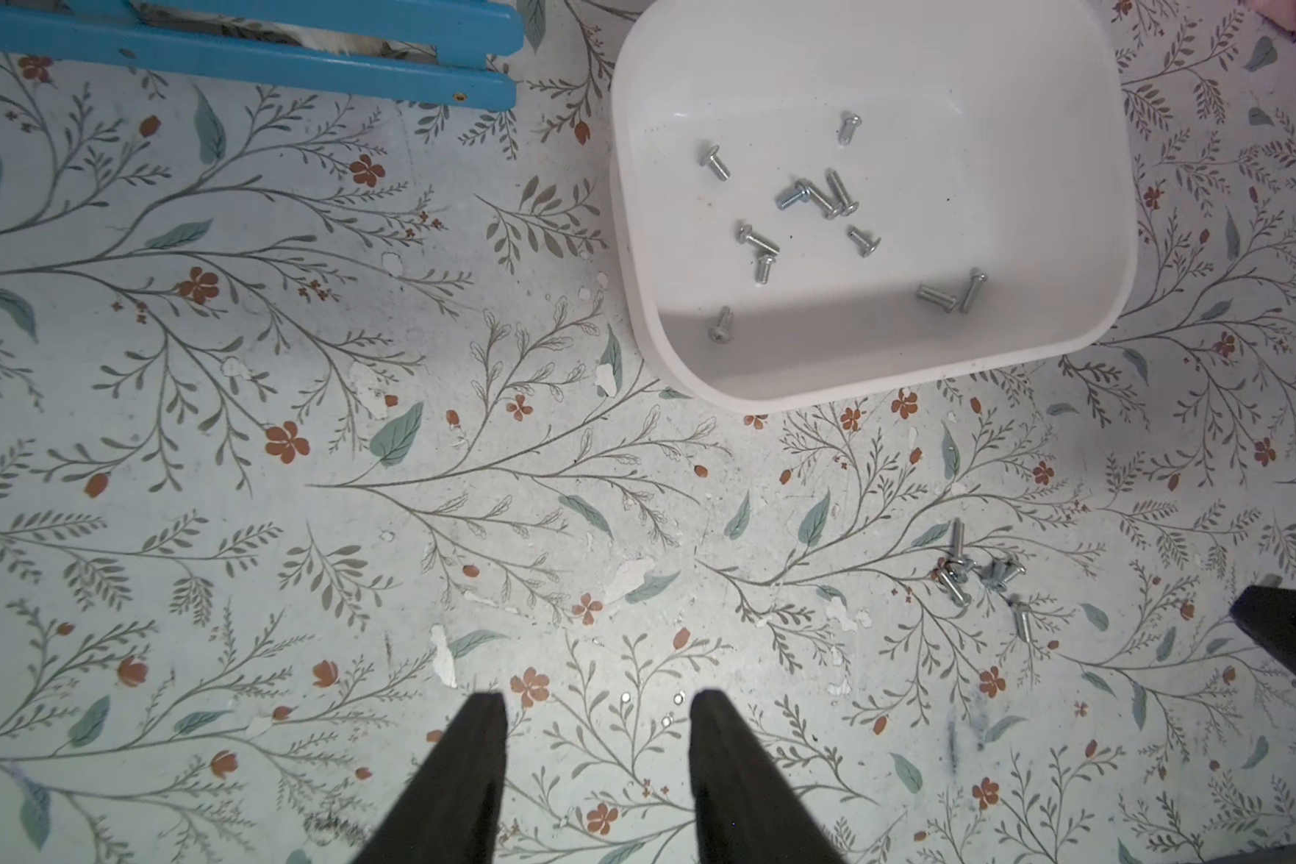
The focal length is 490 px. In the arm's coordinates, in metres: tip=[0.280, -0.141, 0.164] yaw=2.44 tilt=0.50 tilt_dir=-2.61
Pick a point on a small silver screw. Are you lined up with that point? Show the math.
Small silver screw: at (721, 335)
Where the gripper would land: (556, 543)
Gap right in the picture ≈ 0.088 m
Gap up in the picture ≈ 0.100 m
Picture right, in the arm's axes = (cos(yaw), sin(yaw)) = (cos(2.44), sin(2.44)) = (-0.764, 0.645)
Picture up, in the arm's axes = (-sin(yaw), cos(yaw)) = (-0.645, -0.764)
Move = gap right × picture right + gap up × picture up = 0.088 × (-0.764, 0.645) + 0.100 × (-0.645, -0.764) = (-0.132, -0.020) m
New position = tip + move = (0.280, -0.141) + (-0.132, -0.020) = (0.148, -0.161) m
Distance to move = √((-0.132)² + (-0.020)²) = 0.134 m
Lined up (within 0.02 m)? 0.134 ≥ 0.02, so no
